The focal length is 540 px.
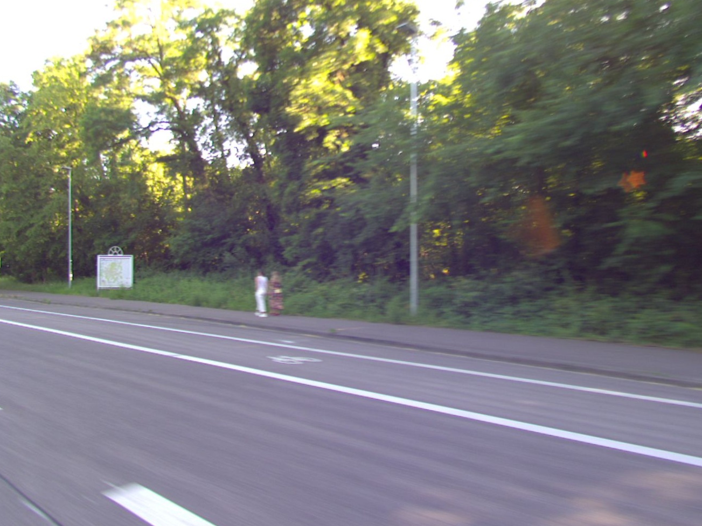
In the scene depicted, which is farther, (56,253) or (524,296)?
(56,253)

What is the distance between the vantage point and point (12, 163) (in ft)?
143

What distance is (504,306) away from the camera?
49.3 feet

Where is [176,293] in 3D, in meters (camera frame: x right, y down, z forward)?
(-8.82, 1.50, 26.62)

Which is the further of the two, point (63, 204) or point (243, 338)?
point (63, 204)

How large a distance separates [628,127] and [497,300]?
532 centimetres

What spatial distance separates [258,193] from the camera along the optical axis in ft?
103

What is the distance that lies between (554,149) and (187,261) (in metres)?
30.0

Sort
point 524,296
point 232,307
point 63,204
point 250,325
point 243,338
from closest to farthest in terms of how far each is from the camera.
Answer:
point 243,338, point 524,296, point 250,325, point 232,307, point 63,204

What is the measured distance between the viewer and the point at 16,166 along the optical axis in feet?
127

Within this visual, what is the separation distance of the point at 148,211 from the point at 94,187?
169 inches

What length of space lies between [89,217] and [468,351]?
4026 cm

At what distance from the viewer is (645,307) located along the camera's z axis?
12.8m

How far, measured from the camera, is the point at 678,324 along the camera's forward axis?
11774 mm

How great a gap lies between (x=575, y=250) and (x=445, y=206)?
3622mm

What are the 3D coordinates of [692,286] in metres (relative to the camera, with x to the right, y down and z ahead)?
(8.13, 0.54, 13.48)

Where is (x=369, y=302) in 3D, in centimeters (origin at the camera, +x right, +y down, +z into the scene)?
(58, 131, 1814)

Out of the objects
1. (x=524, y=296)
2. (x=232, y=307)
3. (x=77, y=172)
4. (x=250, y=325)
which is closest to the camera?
(x=524, y=296)

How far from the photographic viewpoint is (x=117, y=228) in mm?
41380

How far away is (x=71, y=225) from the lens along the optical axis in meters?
38.9

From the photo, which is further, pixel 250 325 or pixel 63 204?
pixel 63 204

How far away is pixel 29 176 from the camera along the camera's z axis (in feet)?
131

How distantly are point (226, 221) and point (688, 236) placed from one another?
23.2 meters
